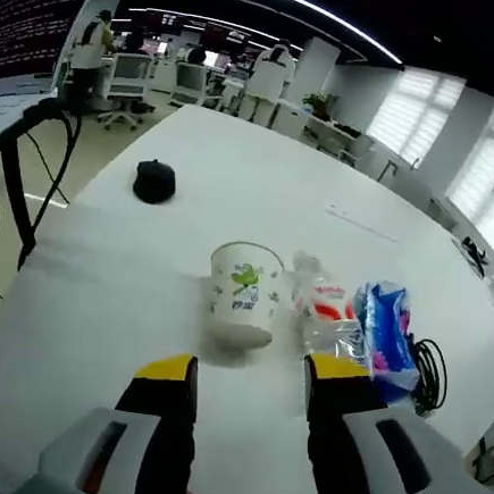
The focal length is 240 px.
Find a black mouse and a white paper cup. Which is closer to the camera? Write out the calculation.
Black mouse: pixel (153, 187), depth ~ 30.7 cm
White paper cup: pixel (247, 275), depth ~ 19.9 cm
Depths: 19.9 < 30.7
Closer to the camera: white paper cup
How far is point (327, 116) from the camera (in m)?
3.186
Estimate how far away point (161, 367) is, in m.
0.090
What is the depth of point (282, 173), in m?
0.587
